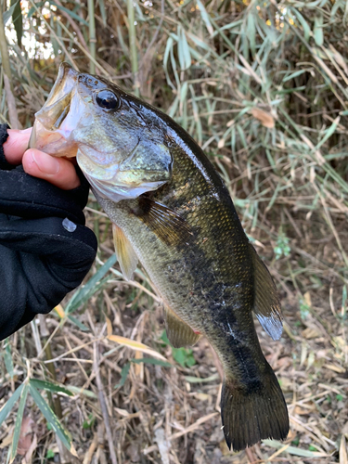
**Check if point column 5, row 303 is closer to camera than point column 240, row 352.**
Yes.

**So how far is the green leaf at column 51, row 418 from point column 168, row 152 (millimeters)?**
279 millimetres.

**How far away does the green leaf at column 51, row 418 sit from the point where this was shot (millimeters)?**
427 millimetres.

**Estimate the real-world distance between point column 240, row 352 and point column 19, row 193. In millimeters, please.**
235 millimetres.

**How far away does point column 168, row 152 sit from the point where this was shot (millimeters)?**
349 millimetres.

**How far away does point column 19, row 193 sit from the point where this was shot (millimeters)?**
312 millimetres.

